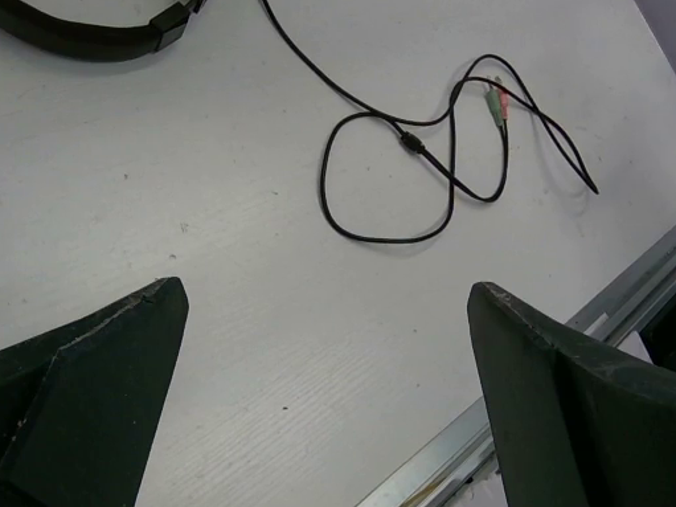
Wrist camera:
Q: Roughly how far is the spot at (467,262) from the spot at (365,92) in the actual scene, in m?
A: 0.158 m
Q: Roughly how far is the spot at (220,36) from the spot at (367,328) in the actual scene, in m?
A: 0.229 m
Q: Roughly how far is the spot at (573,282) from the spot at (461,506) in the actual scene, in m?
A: 0.221 m
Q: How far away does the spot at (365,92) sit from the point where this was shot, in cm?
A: 40.8 cm
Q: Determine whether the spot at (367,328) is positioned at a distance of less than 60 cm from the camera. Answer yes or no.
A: yes
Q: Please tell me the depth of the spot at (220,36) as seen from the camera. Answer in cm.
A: 36.0 cm
